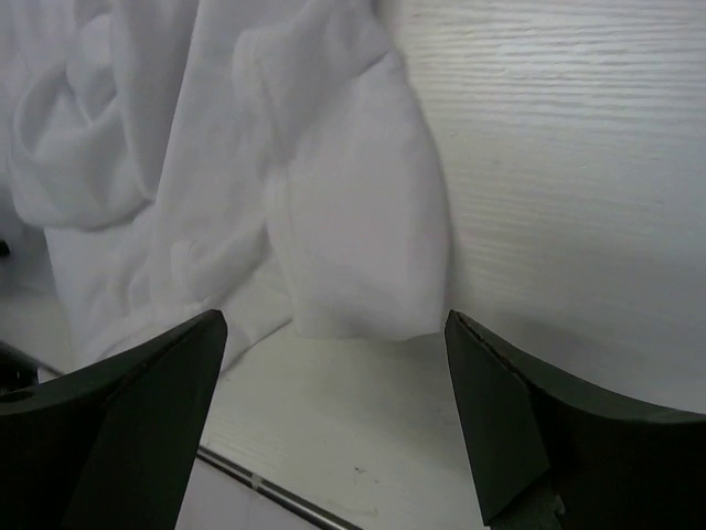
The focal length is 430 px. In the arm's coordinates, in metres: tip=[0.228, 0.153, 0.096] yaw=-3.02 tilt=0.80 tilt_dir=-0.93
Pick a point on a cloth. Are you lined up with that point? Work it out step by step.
Cloth: at (226, 155)
Going straight down, the gripper lands at: (404, 279)
Offset right in the picture ≈ -0.110 m
Offset up in the picture ≈ 0.060 m
Picture right, in the arm's axes = (cos(yaw), sin(yaw)) = (cos(-3.02), sin(-3.02)) = (-0.993, -0.121)
Picture up, in the arm's axes = (-sin(yaw), cos(yaw)) = (0.121, -0.993)
Move = offset right · picture right + offset up · picture up = -0.110 · (-0.993, -0.121) + 0.060 · (0.121, -0.993) = (0.116, -0.046) m
Target = tip + move = (0.228, 0.153) + (0.116, -0.046) = (0.344, 0.107) m
Distance to move = √(0.116² + (-0.046)²) = 0.125 m
Lined up (within 0.02 m)? 0.125 ≥ 0.02, so no
